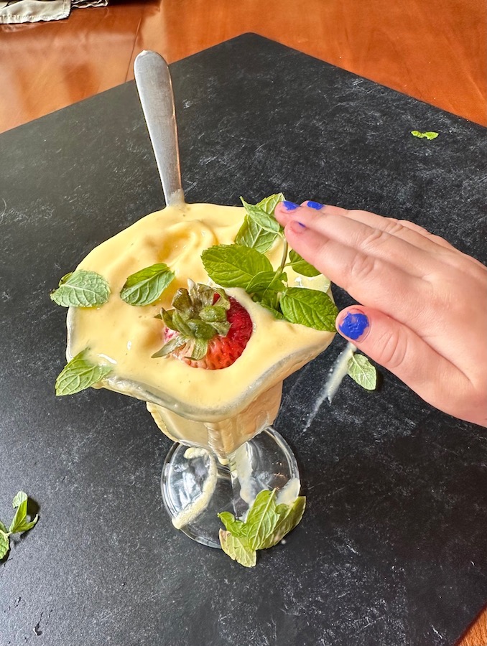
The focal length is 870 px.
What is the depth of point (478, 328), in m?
0.346
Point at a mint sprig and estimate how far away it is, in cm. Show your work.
Position in the image: (264, 275)
Edge pixels: (237, 233), (327, 331)
Size in the image = √((327 − 237)² + (331 − 233)²) = 133 px
Real size ≈ 5.4 cm
Distance from the camera = focal length × real size ÷ size in the image = 870 × 5.4 ÷ 133 = 35.3 cm
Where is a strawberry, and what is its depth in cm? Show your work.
Position in the image: (205, 327)
Edge pixels: (159, 317), (250, 335)
Size in the image = √((250 − 159)² + (335 − 317)²) = 93 px
Real size ≈ 3.7 cm
Distance from the camera = focal length × real size ÷ size in the image = 870 × 3.7 ÷ 93 = 34.6 cm
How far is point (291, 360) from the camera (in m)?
0.341
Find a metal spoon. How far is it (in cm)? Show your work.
Position in the image: (161, 120)
Edge pixels: (145, 50), (175, 204)
Size in the image = √((175 − 145)² + (204 − 50)²) = 157 px
Real size ≈ 7.3 cm
Distance from the camera = focal length × real size ÷ size in the image = 870 × 7.3 ÷ 157 = 40.5 cm
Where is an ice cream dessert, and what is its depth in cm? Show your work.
Position in the image: (145, 327)
Edge pixels: (113, 237), (279, 405)
Size in the image = √((279 − 113)² + (405 − 237)²) = 236 px
Real size ≈ 9.7 cm
Distance from the camera = focal length × real size ÷ size in the image = 870 × 9.7 ÷ 236 = 35.8 cm
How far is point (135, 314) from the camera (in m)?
0.361
